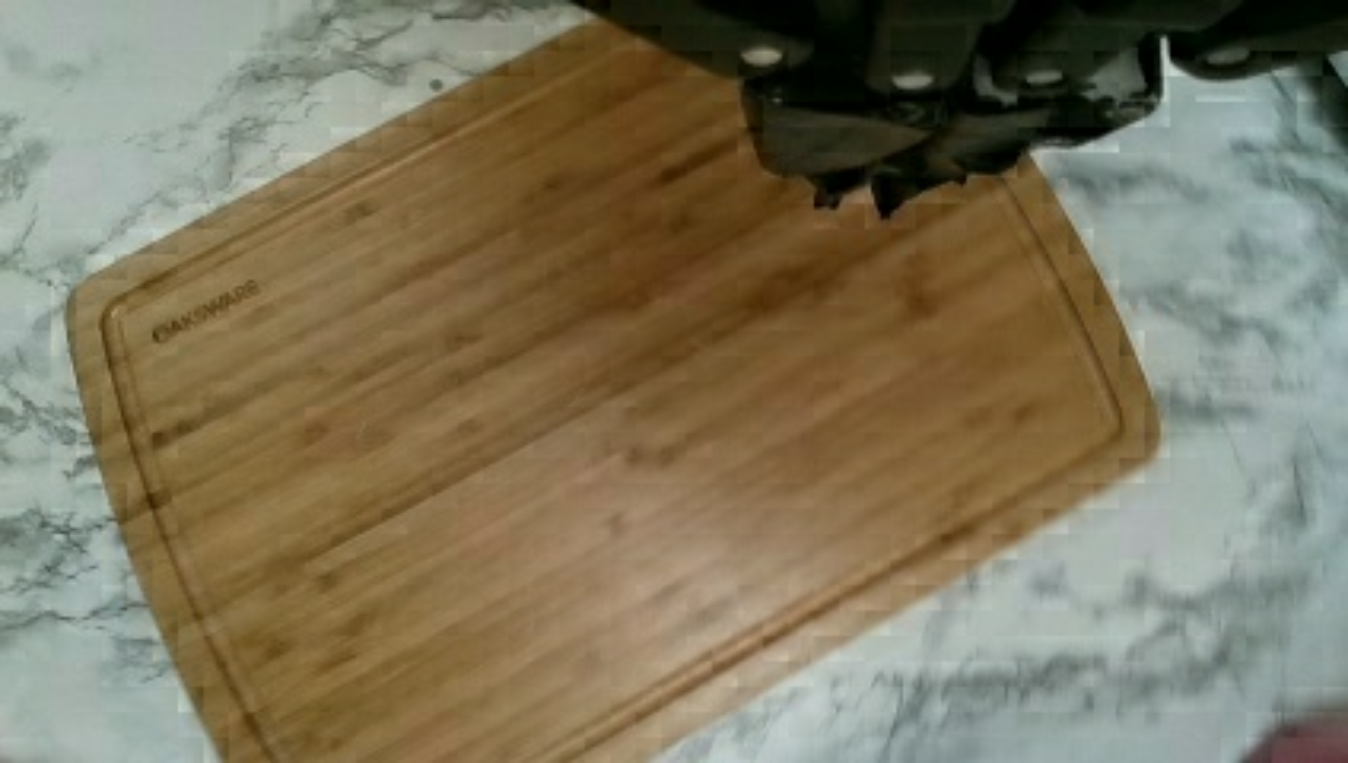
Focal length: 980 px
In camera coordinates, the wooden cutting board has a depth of 42.3 centimeters.
